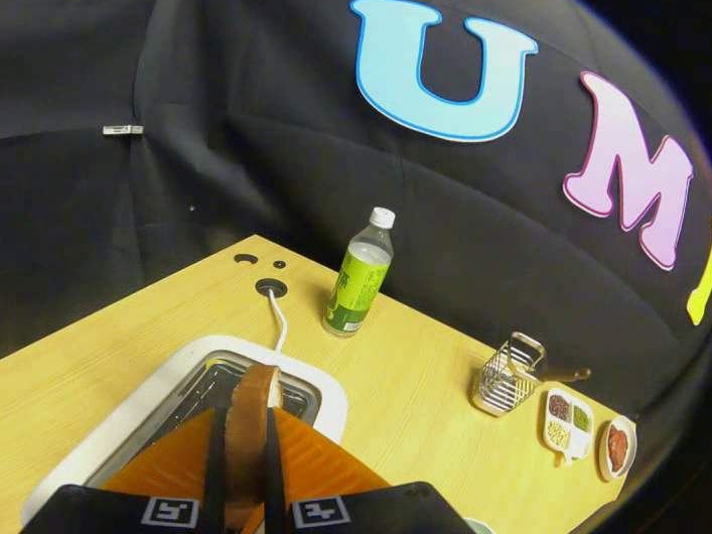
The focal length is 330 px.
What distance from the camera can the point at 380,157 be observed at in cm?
57.1

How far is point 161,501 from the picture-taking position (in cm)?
5.0

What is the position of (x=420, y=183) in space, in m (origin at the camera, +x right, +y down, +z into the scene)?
(0.122, -0.166, 0.569)

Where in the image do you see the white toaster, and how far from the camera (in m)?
[161,389], 0.147 m

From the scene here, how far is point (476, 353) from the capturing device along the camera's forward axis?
567 millimetres

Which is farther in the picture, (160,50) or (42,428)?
(160,50)

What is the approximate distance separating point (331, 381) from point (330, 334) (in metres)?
0.293

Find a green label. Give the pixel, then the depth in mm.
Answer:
(360,278), 439 mm

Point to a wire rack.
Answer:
(509, 377)

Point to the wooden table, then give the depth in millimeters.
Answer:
(40, 399), 198 millimeters

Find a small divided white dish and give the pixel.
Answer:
[566,421]

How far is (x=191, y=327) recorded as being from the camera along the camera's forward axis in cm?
39.7

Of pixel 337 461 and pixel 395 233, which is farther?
pixel 395 233

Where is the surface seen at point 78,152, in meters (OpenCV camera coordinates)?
(-0.520, -0.281, 0.443)

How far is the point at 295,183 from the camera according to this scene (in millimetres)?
644

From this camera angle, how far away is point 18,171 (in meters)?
0.328

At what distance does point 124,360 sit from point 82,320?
110 millimetres

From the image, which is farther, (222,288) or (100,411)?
(222,288)

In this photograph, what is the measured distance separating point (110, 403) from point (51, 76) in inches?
25.86

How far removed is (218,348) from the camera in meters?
0.189

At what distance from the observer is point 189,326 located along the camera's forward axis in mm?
397

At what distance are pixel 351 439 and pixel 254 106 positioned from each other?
688 millimetres
